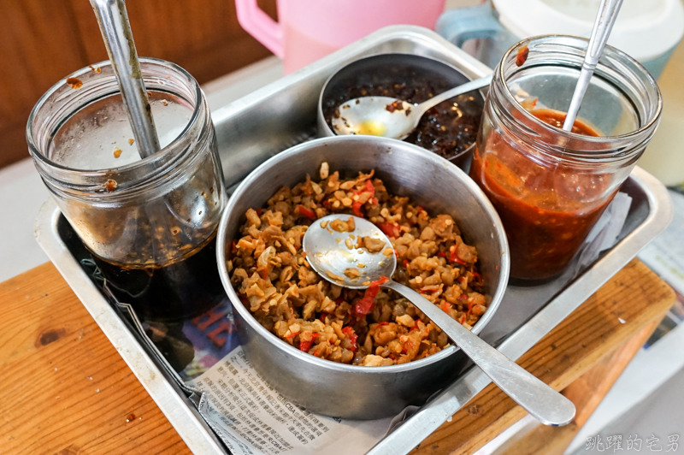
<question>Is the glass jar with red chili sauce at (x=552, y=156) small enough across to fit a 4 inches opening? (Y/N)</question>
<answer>Y.</answer>
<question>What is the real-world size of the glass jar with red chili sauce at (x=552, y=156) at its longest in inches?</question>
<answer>4.9</answer>
